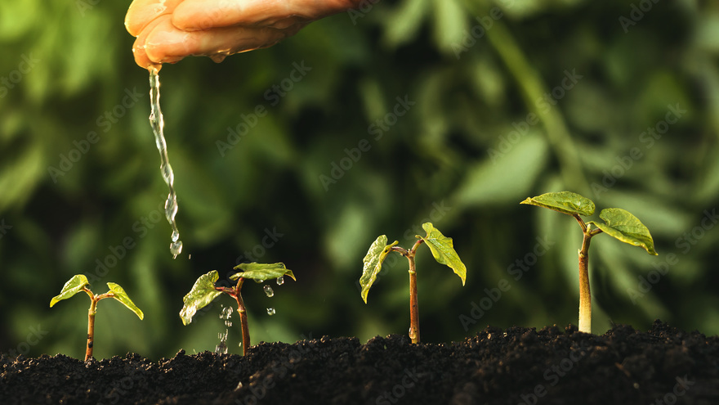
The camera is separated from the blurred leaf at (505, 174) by 52.3 centimeters.
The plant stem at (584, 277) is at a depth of 38.6 centimeters.
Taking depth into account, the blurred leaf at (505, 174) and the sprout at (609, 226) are 15.5 centimeters apart.
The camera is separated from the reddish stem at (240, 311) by 41.8 centimeters.
